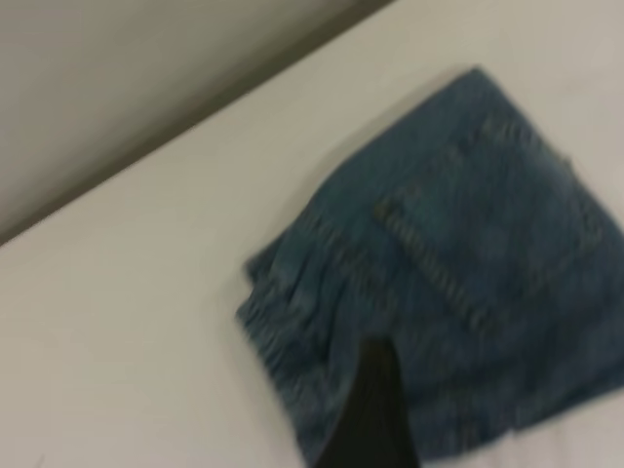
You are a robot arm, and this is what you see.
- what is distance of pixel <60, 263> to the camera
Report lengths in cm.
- 53 centimeters
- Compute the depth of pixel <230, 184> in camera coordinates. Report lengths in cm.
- 51 centimeters
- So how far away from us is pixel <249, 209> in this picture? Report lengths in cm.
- 51 centimeters
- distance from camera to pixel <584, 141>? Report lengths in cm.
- 46 centimeters
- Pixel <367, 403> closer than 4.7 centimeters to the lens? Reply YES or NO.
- NO
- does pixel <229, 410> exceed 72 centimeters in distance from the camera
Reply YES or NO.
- NO
